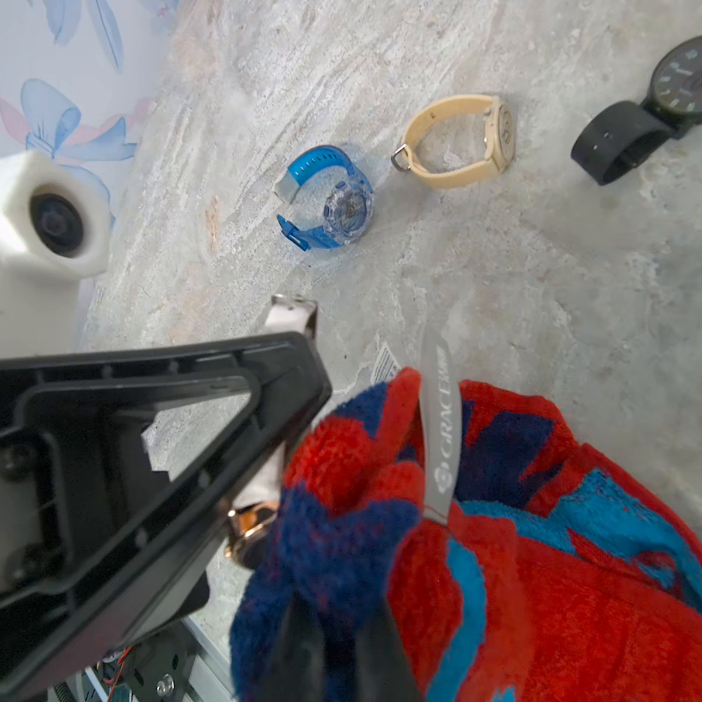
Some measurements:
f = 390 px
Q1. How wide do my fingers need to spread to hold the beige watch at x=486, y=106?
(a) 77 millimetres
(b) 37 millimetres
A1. (a) 77 millimetres

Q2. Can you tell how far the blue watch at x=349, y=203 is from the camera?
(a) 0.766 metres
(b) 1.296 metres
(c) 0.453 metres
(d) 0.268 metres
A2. (d) 0.268 metres

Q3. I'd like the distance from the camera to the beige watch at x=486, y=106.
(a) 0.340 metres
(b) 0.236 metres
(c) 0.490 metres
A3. (b) 0.236 metres

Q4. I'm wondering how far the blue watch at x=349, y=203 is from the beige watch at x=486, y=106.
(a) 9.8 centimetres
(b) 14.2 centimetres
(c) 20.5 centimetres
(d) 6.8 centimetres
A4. (a) 9.8 centimetres

